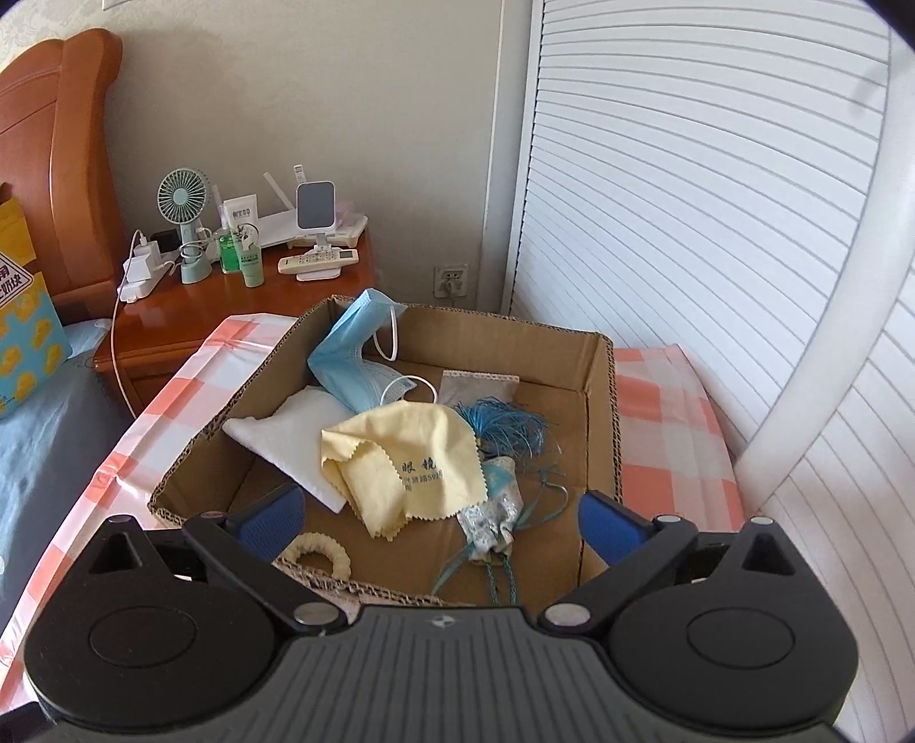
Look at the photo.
the yellow cloth @ (401, 460)_width (centimeters): 9.4
far object the cardboard box @ (564, 370) vs the yellow cloth @ (401, 460): cardboard box
range to the cream scrunchie @ (329, 545) (centimeters): 23.6
